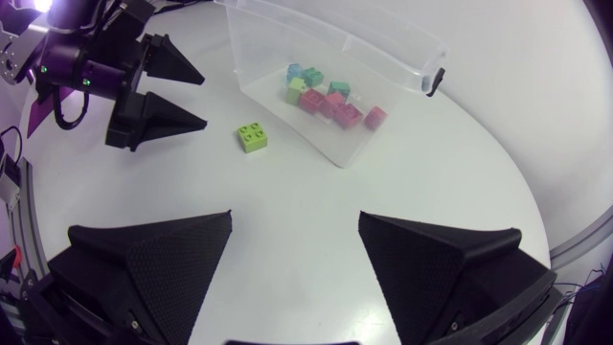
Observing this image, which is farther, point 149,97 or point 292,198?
point 292,198

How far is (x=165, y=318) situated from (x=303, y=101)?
25.3 cm

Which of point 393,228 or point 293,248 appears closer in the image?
point 393,228

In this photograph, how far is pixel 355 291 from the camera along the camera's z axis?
0.672 ft

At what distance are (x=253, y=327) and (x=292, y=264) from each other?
0.274 ft

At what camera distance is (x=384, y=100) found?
17.9 cm

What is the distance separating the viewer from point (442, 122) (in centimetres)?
40.3

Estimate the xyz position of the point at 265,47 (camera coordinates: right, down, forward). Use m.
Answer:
(-0.039, -0.138, 0.237)

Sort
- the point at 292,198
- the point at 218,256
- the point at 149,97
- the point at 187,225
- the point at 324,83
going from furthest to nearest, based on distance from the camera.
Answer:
1. the point at 292,198
2. the point at 324,83
3. the point at 149,97
4. the point at 218,256
5. the point at 187,225

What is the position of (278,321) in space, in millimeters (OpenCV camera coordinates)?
(-20, 163, 178)

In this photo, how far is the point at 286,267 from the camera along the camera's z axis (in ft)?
0.700

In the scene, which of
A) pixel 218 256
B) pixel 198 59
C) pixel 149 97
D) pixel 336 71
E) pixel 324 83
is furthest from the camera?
pixel 198 59

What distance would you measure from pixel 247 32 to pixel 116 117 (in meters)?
0.191

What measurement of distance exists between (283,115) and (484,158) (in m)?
0.460

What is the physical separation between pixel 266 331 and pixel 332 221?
0.483ft

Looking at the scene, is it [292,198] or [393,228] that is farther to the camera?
[292,198]

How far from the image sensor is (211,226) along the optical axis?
0.271 ft

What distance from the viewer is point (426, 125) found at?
0.385 m

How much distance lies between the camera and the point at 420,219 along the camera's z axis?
0.264 metres

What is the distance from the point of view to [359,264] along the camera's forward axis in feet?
0.733

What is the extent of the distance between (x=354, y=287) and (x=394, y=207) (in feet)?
0.394

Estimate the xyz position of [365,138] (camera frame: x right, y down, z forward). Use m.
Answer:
(0.073, -0.025, 0.229)

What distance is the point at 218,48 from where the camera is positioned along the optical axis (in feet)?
1.445
